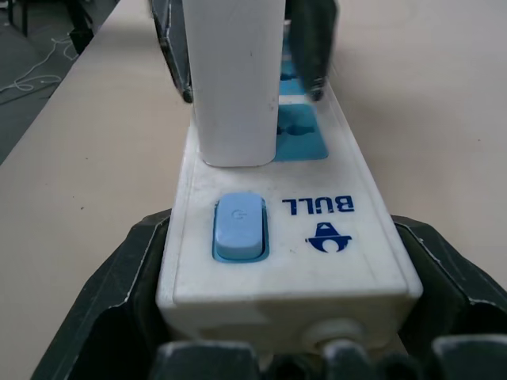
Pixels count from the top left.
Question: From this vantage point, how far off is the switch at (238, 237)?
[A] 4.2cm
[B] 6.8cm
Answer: B

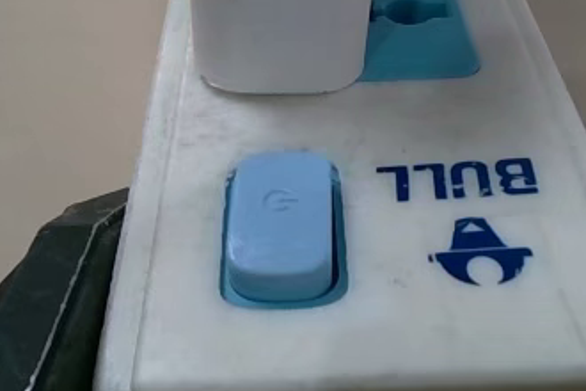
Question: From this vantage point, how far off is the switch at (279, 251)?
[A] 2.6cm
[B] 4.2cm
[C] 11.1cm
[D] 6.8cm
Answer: D

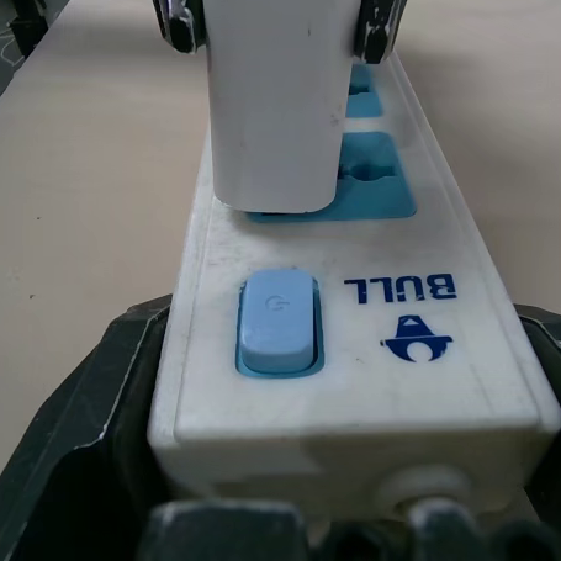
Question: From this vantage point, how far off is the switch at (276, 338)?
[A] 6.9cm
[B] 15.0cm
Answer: A

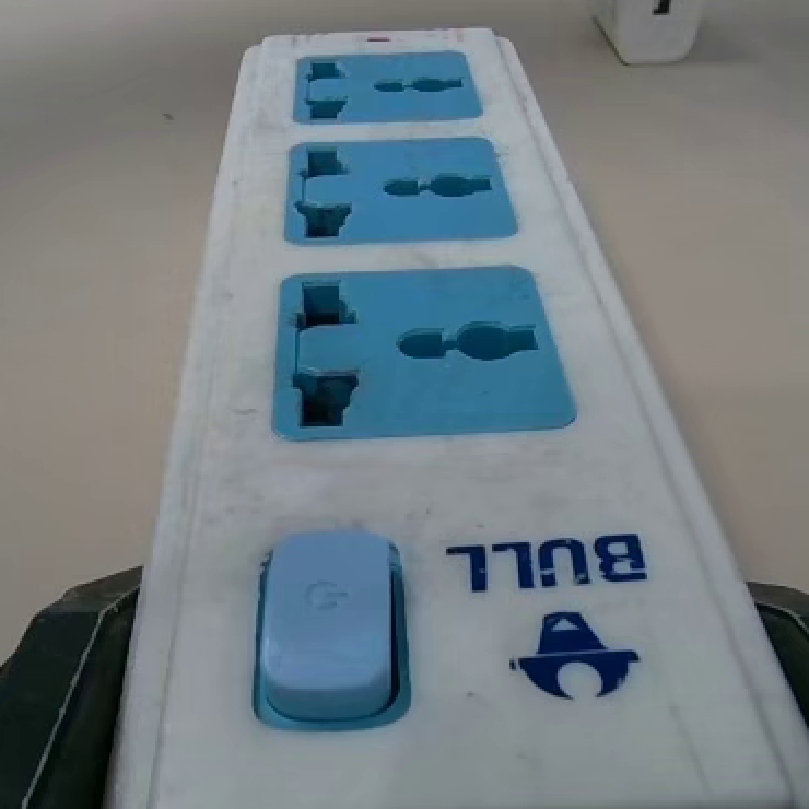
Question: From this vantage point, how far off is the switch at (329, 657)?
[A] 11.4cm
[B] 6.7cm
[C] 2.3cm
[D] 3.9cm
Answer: B

